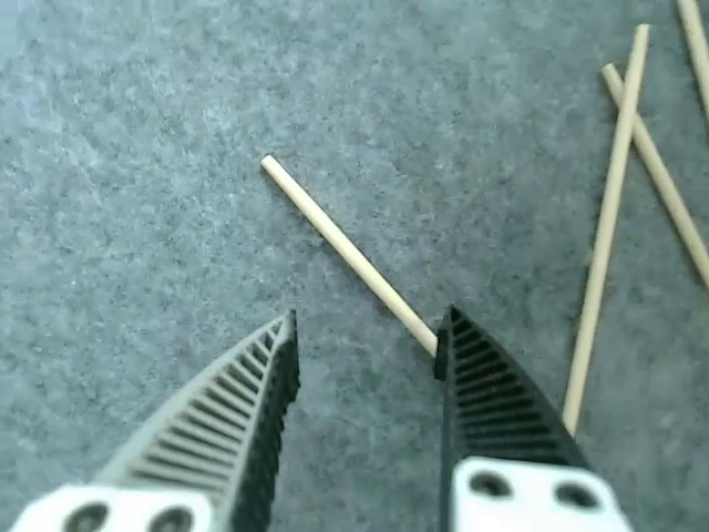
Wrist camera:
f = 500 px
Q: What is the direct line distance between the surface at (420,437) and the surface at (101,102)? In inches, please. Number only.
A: 6.3
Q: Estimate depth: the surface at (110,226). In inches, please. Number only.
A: 6.5
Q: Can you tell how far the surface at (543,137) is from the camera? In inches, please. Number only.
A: 7.7
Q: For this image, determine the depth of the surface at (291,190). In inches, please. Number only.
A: 6.9
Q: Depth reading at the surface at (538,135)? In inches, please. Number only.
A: 7.7
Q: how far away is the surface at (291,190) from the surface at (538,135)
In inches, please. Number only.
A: 3.9
